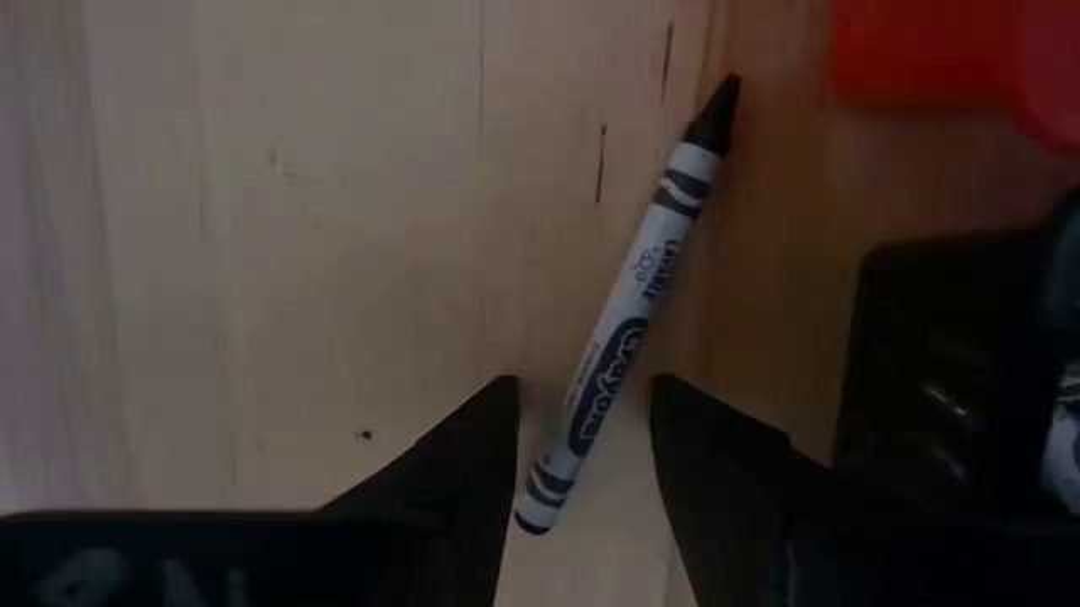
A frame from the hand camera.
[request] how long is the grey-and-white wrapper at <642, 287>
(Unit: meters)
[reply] 0.077m.
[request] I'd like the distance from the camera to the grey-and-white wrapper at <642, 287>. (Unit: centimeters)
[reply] 9.4cm.
